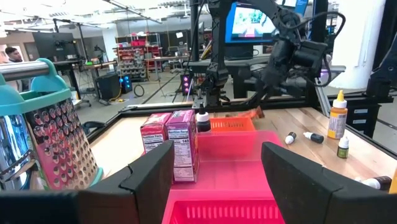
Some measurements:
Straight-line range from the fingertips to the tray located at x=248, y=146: 36 cm.
